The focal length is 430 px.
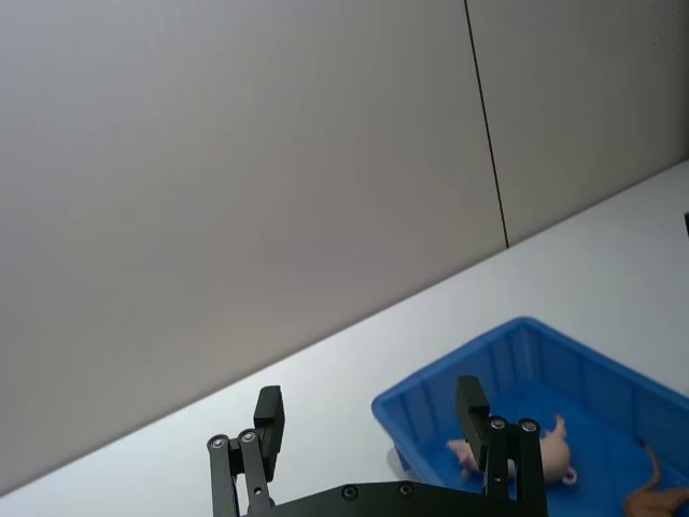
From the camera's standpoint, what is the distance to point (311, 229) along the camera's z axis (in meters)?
0.569

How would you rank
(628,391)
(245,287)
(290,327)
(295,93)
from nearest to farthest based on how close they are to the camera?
(628,391) < (295,93) < (245,287) < (290,327)

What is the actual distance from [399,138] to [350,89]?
9.5 centimetres

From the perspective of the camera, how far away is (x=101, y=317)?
19.62 inches

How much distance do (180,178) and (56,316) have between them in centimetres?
21.1

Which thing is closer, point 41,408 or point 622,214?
point 41,408

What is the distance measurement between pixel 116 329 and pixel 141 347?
0.037 m

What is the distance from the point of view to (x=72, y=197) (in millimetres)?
458

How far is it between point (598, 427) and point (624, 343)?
0.123 meters

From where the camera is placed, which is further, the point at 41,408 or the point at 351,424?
the point at 41,408

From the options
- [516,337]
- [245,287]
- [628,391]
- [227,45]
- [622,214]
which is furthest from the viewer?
[622,214]

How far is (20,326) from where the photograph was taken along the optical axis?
0.469 metres

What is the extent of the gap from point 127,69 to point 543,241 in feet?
2.035

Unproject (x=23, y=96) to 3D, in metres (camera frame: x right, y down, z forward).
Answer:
(-0.324, -0.156, 0.421)

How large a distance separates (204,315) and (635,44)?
78.7 centimetres

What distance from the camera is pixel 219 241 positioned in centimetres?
52.7

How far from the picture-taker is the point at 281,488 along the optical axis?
0.395 meters

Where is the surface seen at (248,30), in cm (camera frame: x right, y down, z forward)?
(-11.2, -25.3, 48.1)

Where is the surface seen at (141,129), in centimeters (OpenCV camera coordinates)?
(-22.7, -13.5, 46.6)

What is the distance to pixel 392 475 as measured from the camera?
0.373 metres

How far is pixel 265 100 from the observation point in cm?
50.6

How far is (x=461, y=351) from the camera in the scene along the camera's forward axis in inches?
15.25

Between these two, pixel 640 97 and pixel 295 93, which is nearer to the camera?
pixel 295 93
